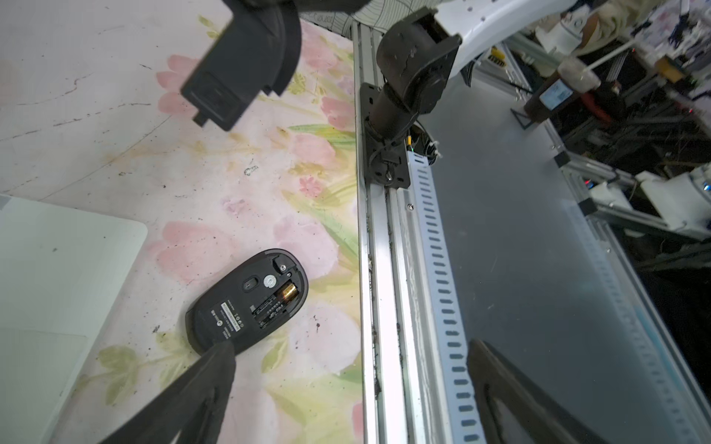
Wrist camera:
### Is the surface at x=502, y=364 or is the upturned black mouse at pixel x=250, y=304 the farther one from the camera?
the upturned black mouse at pixel x=250, y=304

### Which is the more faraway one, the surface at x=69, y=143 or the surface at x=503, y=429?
the surface at x=69, y=143

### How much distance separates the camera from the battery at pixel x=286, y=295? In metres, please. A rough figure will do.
0.22 m

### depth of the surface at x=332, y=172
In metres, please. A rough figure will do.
0.34 m

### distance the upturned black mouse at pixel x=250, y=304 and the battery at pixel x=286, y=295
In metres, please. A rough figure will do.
0.03 m

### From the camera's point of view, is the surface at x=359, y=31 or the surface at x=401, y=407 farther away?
the surface at x=359, y=31

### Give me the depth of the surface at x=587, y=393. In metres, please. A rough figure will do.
0.32 m

